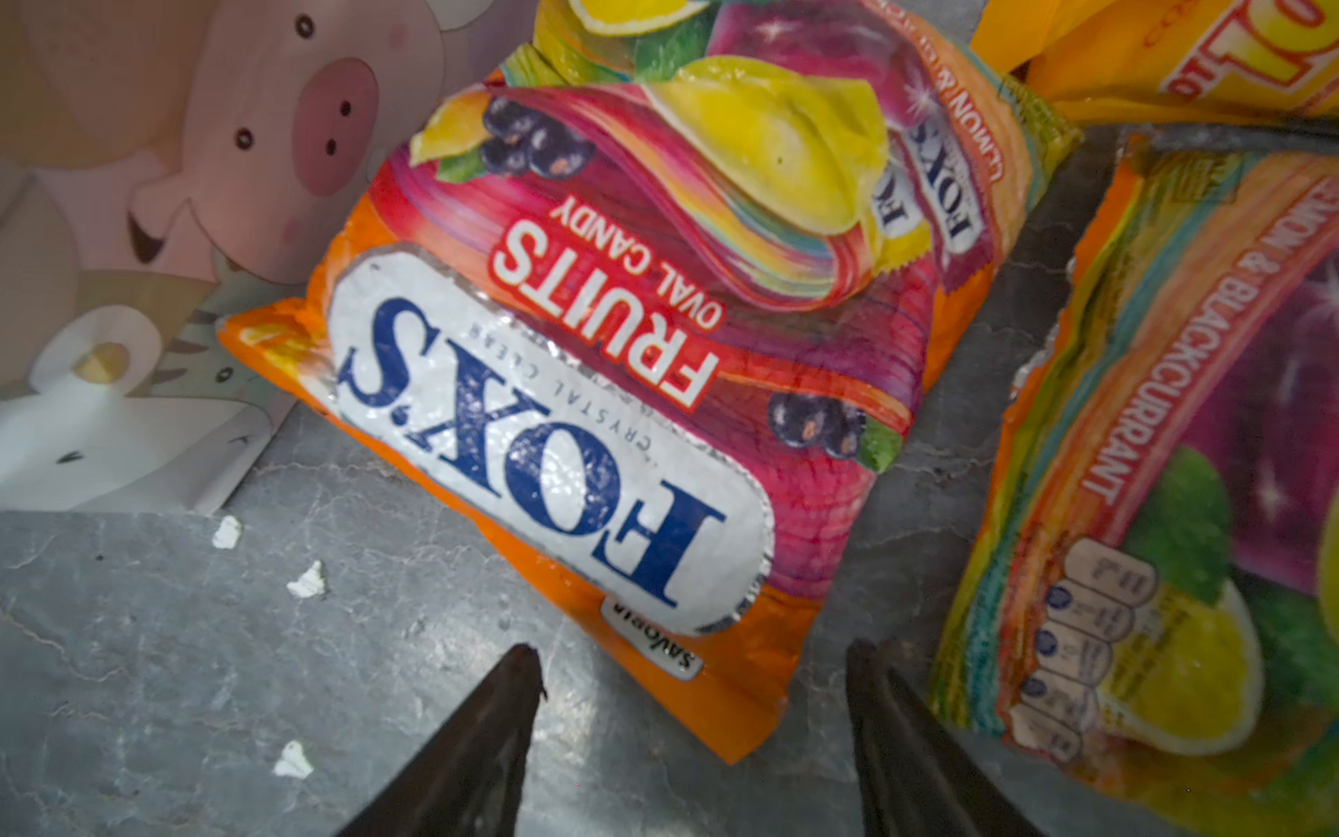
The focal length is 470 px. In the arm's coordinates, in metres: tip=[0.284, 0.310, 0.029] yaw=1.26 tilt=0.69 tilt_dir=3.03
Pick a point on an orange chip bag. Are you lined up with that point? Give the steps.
Orange chip bag: pixel (1127, 59)
Where the gripper would land if it went straight down: (684, 667)
Offset right in the image ≈ 0.095 m
Offset up in the image ≈ 0.116 m
Image right, in the arm's axes = (cos(yaw), sin(yaw)) = (cos(1.26), sin(1.26)) = (0.306, 0.952)
Image up, in the arm's axes = (-sin(yaw), cos(yaw)) = (-0.952, 0.306)
Move = offset right * image right + offset up * image up = 0.095 * (0.306, 0.952) + 0.116 * (-0.952, 0.306) = (-0.081, 0.126) m
New position = tip + move = (0.284, 0.310) + (-0.081, 0.126) = (0.203, 0.436) m
Length of the move = sqrt((-0.081)^2 + 0.126^2) = 0.150 m
Lined up (within 0.02 m)? 0.150 >= 0.02, so no
